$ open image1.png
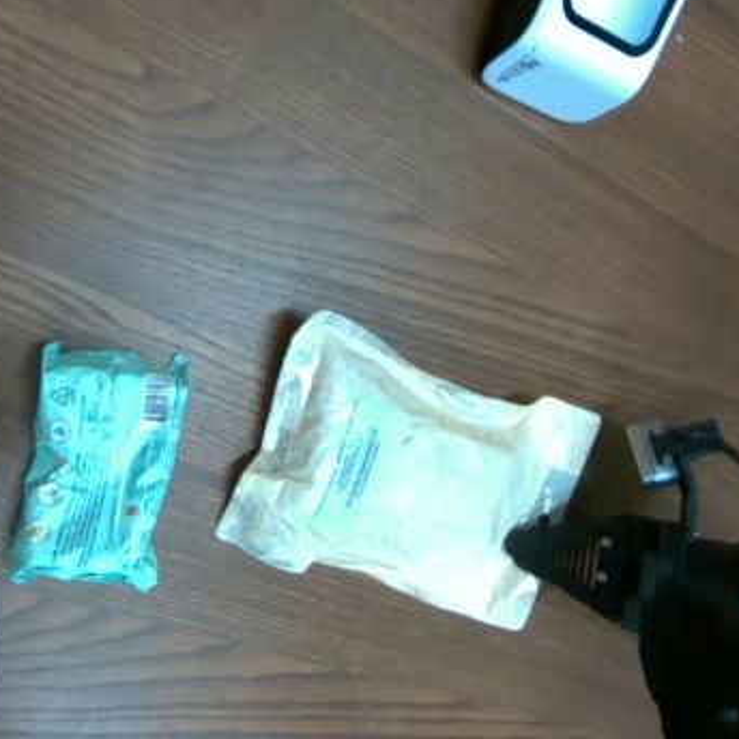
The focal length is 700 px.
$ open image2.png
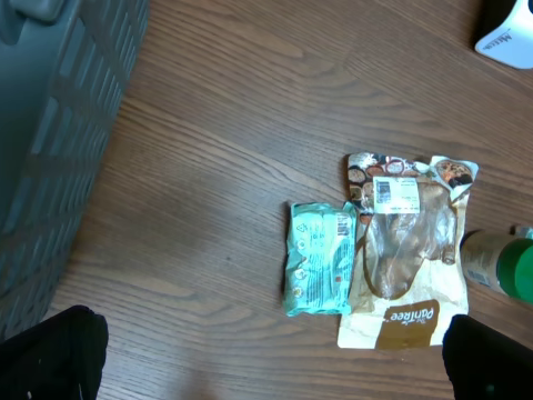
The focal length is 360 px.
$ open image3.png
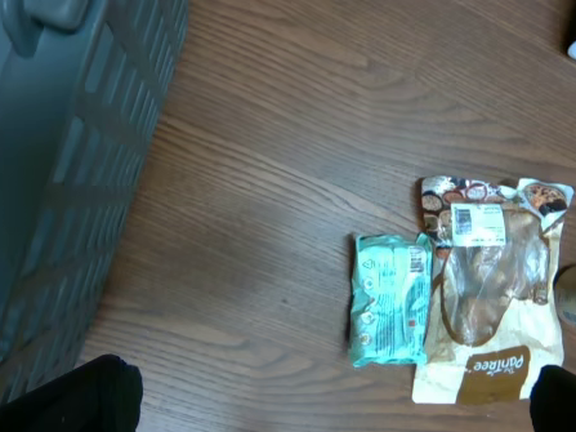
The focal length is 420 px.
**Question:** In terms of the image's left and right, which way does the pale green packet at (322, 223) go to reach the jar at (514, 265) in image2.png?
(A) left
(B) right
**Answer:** B

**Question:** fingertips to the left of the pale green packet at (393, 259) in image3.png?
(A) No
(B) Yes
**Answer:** B

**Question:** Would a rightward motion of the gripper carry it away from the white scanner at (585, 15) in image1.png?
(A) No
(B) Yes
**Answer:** A

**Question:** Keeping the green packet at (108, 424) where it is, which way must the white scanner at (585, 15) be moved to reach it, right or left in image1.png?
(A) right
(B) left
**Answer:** B

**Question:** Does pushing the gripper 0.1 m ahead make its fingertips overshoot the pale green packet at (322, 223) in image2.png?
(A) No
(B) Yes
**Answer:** A

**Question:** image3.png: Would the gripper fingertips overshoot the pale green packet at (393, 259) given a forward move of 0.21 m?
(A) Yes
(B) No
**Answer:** B

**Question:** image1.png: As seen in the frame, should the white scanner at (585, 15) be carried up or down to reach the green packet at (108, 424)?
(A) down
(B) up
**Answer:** A

